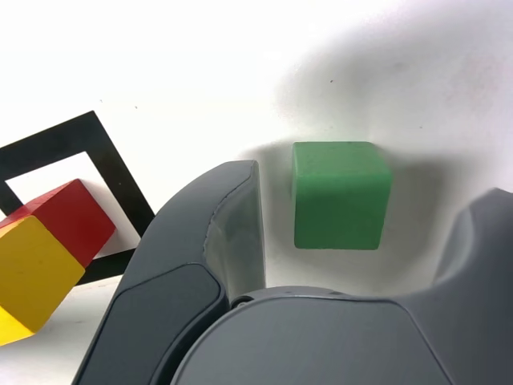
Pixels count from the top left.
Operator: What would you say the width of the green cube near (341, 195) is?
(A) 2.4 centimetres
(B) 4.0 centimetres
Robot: B
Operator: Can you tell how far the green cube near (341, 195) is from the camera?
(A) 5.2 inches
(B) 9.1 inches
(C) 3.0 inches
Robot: A
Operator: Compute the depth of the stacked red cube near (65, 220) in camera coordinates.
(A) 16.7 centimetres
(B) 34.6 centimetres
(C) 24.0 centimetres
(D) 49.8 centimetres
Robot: A
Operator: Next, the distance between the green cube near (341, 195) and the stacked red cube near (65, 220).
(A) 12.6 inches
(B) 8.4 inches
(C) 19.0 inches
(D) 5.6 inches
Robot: D
